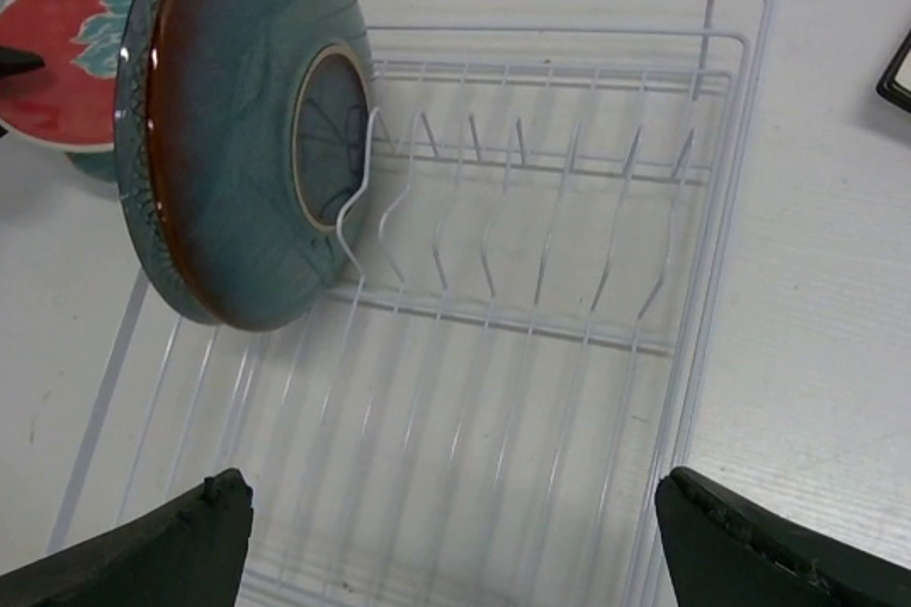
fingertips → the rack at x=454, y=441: 10.3 inches
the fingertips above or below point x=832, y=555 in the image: above
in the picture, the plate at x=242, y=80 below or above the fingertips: above
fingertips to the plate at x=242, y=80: 8.7 inches
